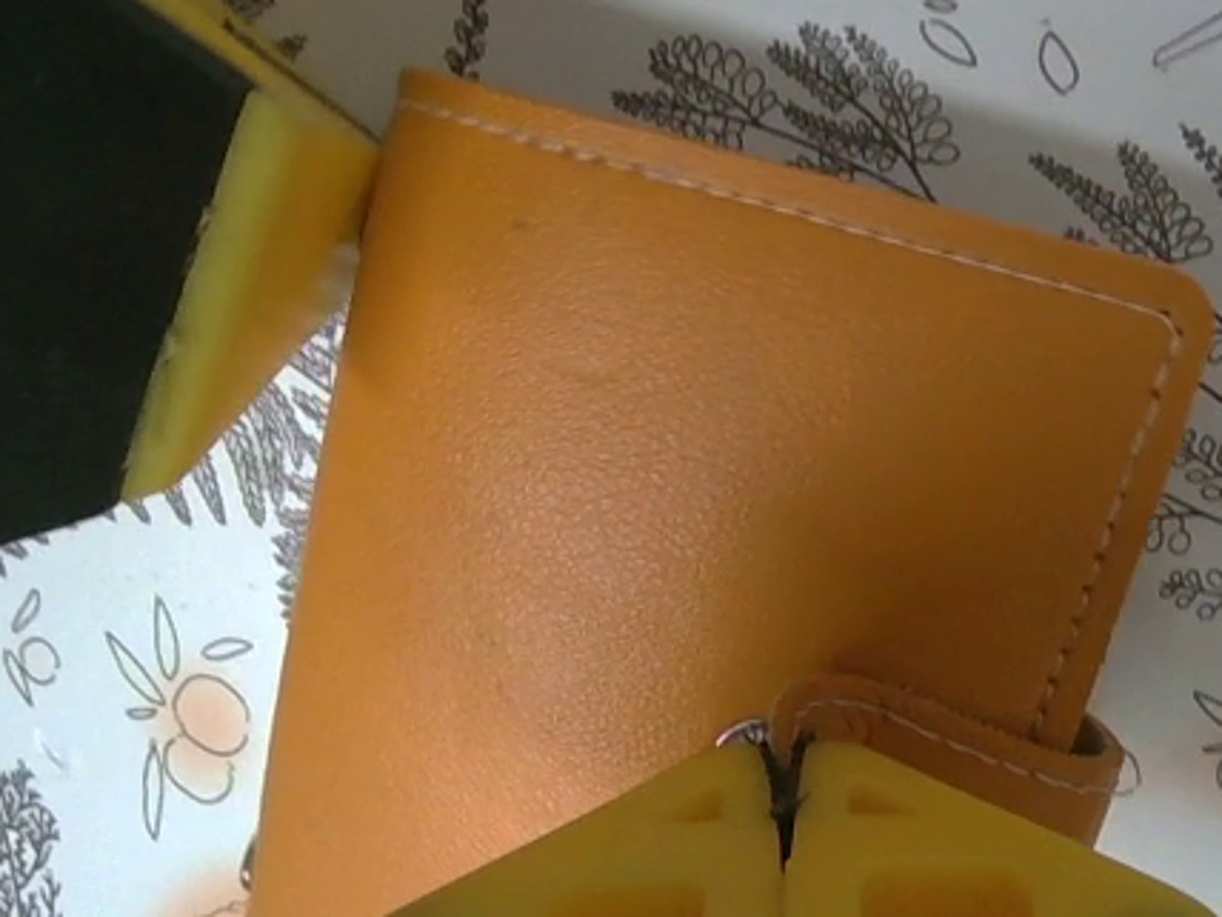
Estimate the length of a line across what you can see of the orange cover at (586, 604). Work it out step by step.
True span ≈ 7.5 cm
Edges: (311, 546), (1084, 711)
Span in pixels = √((1084 − 311)² + (711 − 546)²) = 790 px
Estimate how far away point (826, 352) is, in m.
0.093
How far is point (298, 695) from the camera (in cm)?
11.3
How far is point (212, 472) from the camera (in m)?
0.129
